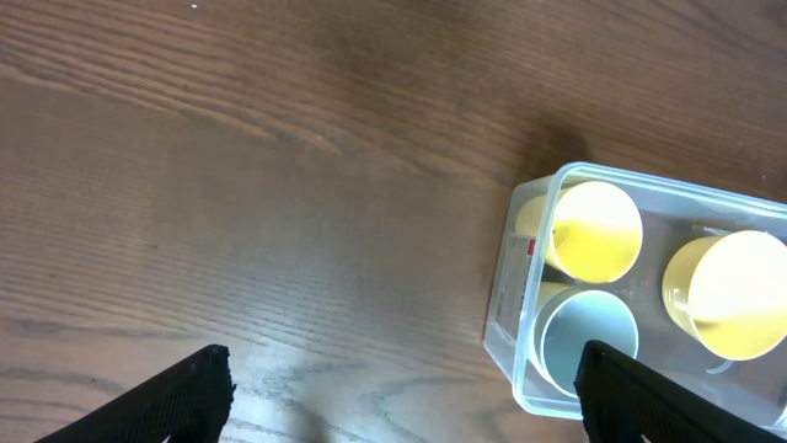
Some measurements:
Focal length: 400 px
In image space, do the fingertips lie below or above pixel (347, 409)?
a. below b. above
b
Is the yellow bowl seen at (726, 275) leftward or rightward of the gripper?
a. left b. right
b
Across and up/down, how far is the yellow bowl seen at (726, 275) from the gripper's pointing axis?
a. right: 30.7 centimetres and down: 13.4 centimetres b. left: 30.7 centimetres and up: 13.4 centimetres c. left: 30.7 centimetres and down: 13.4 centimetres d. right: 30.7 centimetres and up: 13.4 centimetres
a
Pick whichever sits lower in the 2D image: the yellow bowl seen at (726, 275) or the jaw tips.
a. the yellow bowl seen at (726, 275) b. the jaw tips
b
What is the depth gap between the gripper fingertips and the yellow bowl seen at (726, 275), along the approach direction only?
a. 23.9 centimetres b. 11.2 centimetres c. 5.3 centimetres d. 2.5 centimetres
a
